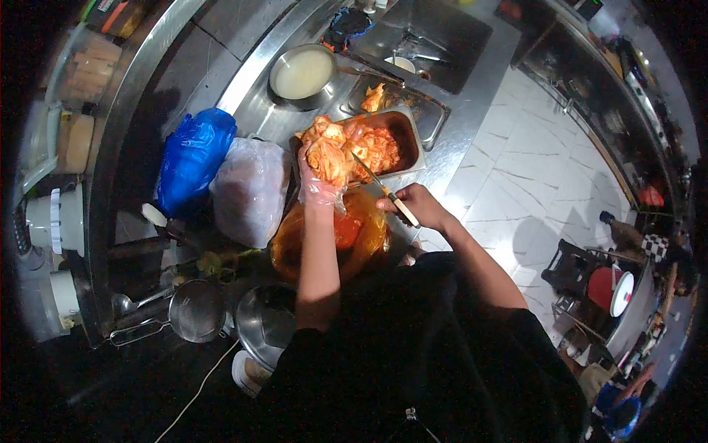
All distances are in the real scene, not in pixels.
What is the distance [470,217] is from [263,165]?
1300mm

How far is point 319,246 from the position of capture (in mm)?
422

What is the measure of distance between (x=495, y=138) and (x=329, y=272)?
150.4cm

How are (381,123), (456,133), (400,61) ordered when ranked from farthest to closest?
(400,61)
(456,133)
(381,123)

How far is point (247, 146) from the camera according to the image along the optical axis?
0.518 metres

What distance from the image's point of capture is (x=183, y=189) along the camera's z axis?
1.461 ft

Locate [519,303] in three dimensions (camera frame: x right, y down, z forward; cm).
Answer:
(27.4, 15.3, 30.7)

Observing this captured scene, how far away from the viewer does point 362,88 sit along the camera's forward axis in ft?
2.105

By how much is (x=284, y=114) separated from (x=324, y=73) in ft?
0.704

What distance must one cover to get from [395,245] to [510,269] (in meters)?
1.254

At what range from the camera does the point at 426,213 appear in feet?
1.303

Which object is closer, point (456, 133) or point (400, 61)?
point (456, 133)

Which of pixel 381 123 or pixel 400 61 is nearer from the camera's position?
pixel 381 123

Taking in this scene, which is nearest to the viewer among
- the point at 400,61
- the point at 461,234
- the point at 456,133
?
the point at 461,234

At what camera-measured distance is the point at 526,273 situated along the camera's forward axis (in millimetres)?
1357

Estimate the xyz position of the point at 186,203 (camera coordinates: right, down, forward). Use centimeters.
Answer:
(-46.7, -3.3, 47.1)

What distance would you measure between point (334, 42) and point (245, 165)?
0.564 metres

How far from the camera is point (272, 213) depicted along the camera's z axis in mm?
594

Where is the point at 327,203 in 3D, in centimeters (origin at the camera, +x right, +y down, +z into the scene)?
(-6.6, -2.3, 42.6)

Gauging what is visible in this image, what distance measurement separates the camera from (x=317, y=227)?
42.5cm

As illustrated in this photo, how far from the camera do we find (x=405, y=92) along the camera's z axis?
62.5cm

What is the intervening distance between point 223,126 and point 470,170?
1.396 meters
